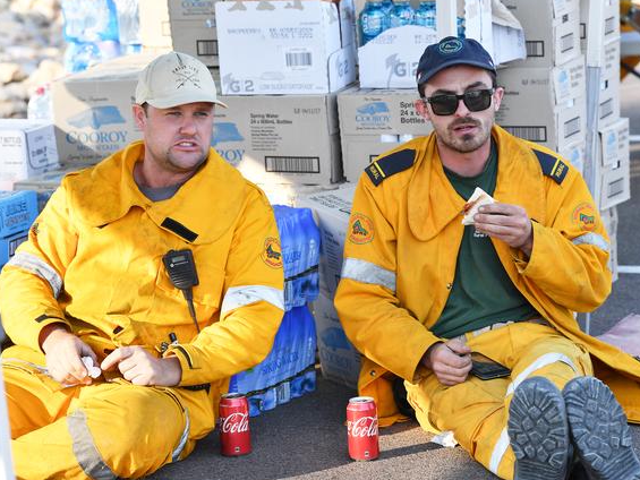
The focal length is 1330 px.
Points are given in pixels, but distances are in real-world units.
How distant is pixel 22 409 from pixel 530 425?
1.97 metres

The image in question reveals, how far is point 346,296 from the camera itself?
5.23 meters

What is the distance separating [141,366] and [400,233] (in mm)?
1127

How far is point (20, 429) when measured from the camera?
5.00 m

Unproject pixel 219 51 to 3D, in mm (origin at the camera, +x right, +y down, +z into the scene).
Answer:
(-493, -922, 6513)

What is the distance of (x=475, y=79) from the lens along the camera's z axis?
5.03 meters

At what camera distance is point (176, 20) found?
6.98 meters

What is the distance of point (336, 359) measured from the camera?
600 centimetres

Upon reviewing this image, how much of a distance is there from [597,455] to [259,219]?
174 centimetres

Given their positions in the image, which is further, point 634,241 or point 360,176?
point 634,241

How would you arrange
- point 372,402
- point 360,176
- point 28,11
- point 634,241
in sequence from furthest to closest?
point 28,11 → point 634,241 → point 360,176 → point 372,402

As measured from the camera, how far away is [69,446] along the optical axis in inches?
183

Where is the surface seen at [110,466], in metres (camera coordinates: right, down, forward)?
(-0.74, 0.80, 4.71)

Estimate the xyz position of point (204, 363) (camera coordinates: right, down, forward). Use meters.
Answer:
(-0.43, 0.46, 4.96)

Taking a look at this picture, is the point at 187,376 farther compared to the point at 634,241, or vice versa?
the point at 634,241

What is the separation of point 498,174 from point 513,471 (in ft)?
3.95

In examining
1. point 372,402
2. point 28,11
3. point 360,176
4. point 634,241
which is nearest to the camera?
point 372,402

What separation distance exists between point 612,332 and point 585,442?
1815 millimetres

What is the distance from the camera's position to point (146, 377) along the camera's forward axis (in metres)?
4.87

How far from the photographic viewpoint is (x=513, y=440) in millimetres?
4186

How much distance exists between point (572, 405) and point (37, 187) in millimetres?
3299

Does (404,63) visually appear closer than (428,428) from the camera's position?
No

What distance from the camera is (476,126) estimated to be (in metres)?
5.01
